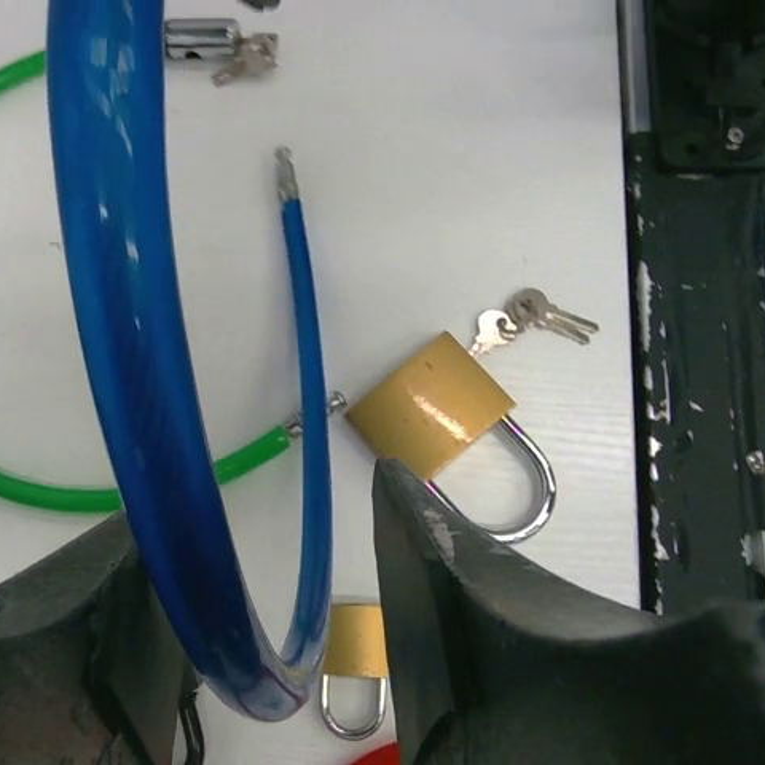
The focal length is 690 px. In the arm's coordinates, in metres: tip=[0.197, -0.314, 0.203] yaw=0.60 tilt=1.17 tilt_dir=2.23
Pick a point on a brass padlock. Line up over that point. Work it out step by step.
Brass padlock: pixel (429, 421)
Where the gripper would land: (287, 470)
Gap right in the picture ≈ 0.042 m
Gap up in the picture ≈ 0.051 m
Picture right, in the arm's axes = (cos(yaw), sin(yaw)) = (cos(0.60), sin(0.60)) = (0.825, 0.565)
Picture up, in the arm's axes = (-sin(yaw), cos(yaw)) = (-0.565, 0.825)
Move = gap right × picture right + gap up × picture up = 0.042 × (0.825, 0.565) + 0.051 × (-0.565, 0.825) = (0.006, 0.066) m
Target = tip + move = (0.197, -0.314) + (0.006, 0.066) = (0.203, -0.248) m
Distance to move = √(0.006² + 0.066²) = 0.066 m
Lined up already (within 0.02 m)? 0.066 ≥ 0.02, so no
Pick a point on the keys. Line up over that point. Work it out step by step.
Keys: pixel (552, 319)
Where the gripper would land: (287, 470)
Gap right in the picture ≈ 0.107 m
Gap up in the picture ≈ 0.105 m
Picture right, in the arm's axes = (cos(yaw), sin(yaw)) = (cos(0.60), sin(0.60)) = (0.825, 0.565)
Picture up, in the arm's axes = (-sin(yaw), cos(yaw)) = (-0.565, 0.825)
Move = gap right × picture right + gap up × picture up = 0.107 × (0.825, 0.565) + 0.105 × (-0.565, 0.825) = (0.029, 0.147) m
Target = tip + move = (0.197, -0.314) + (0.029, 0.147) = (0.226, -0.167) m
Distance to move = √(0.029² + 0.147²) = 0.150 m
Lined up already (within 0.02 m)? 0.150 ≥ 0.02, so no
